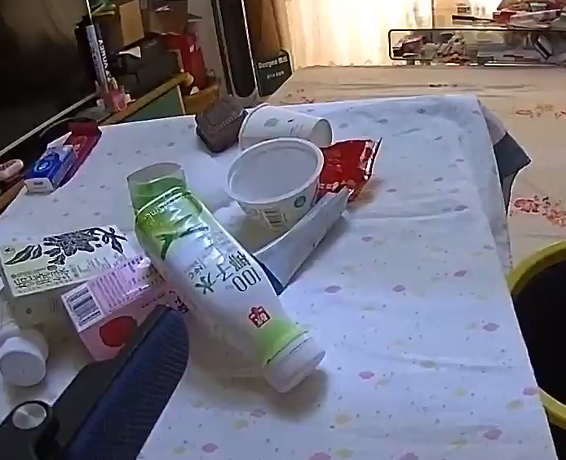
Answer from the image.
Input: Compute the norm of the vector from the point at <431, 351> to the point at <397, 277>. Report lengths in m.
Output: roughly 0.080 metres
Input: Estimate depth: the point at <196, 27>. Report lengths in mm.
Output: roughly 2585 millimetres
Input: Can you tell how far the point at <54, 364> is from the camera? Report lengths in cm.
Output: roughly 36.6 centimetres
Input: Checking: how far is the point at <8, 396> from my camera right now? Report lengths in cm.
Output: roughly 34.6 centimetres
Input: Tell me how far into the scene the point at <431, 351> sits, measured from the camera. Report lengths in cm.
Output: roughly 31.1 centimetres
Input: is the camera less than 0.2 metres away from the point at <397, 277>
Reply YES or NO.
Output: NO
